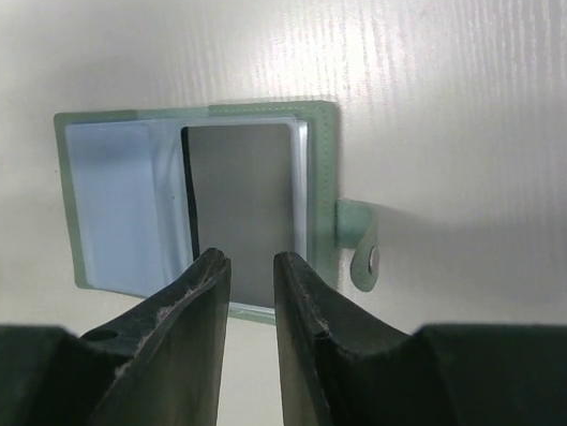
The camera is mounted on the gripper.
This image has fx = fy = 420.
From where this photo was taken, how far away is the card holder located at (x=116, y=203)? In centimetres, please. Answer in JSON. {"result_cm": 22.2}
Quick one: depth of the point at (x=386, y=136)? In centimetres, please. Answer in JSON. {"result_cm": 17.2}
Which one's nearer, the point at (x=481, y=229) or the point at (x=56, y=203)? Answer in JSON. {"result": "point at (x=481, y=229)"}
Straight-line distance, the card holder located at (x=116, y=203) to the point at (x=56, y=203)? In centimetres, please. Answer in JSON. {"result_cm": 5.5}
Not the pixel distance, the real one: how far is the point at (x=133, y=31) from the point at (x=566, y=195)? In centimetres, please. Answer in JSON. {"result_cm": 19.9}
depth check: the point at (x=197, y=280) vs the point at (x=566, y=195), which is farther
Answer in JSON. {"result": "point at (x=566, y=195)"}
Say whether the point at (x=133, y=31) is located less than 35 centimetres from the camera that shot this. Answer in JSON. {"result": true}
